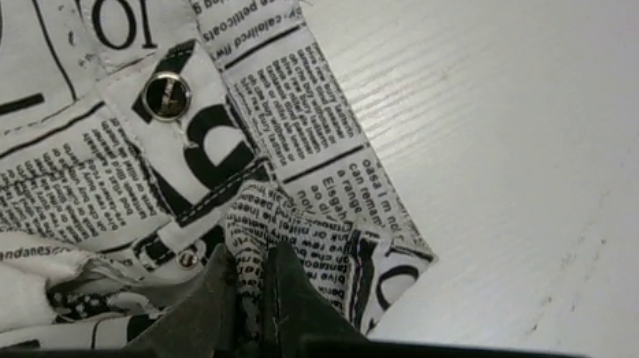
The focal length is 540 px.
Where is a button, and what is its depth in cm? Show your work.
Position in the image: (167, 93)
Edge pixels: (149, 79), (182, 112)
Span in the image = √((182 − 149)² + (112 − 79)²) = 47 px
True span ≈ 1.6 cm
Distance from the camera = focal length × true span ÷ span in the image = 540 × 1.6 ÷ 47 = 18.4 cm
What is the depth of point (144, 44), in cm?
18.8
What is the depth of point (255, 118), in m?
0.198
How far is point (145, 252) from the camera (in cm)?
18.6
